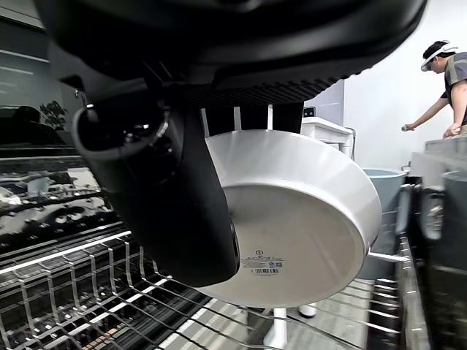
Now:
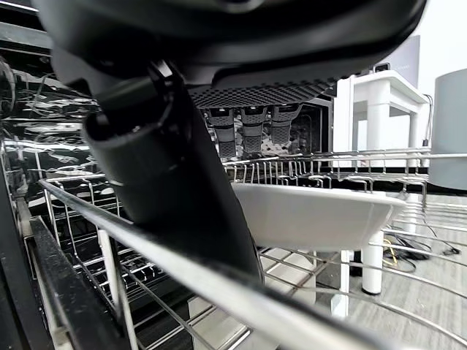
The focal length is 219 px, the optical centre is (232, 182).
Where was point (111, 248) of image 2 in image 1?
moved
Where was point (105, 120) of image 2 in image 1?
on the gripper
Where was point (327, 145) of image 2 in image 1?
hidden
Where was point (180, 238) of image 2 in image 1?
on the gripper
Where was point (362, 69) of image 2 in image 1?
on the gripper
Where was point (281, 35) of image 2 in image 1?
on the gripper
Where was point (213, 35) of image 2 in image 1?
on the gripper
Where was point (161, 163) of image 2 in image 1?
on the gripper
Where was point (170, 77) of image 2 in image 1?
on the gripper
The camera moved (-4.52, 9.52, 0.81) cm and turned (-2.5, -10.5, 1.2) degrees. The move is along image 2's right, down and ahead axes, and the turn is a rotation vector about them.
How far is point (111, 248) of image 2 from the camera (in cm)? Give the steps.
In image 1: it moved, so can't triangulate
Depth by eye ≈ 7.8 cm
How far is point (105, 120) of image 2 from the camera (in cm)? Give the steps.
In image 1: it moves with the camera, so can't triangulate
Depth by eye ≈ 5.2 cm
